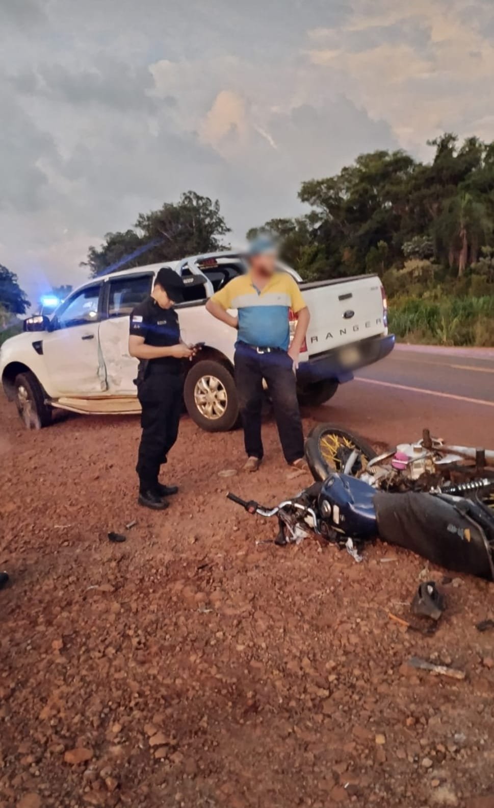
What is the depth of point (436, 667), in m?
2.715
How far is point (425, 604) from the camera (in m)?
3.113
